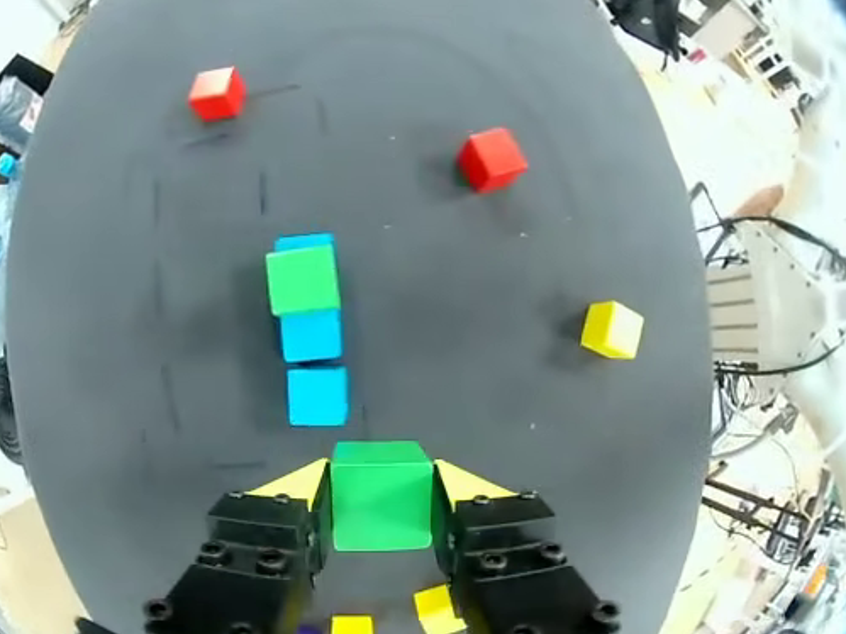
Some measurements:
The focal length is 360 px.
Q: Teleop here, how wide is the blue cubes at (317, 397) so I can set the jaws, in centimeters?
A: I'd estimate 3.3 centimeters.
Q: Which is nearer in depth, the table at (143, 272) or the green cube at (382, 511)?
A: The green cube sits closer.
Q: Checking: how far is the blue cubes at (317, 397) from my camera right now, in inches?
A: 7.3 inches or so.
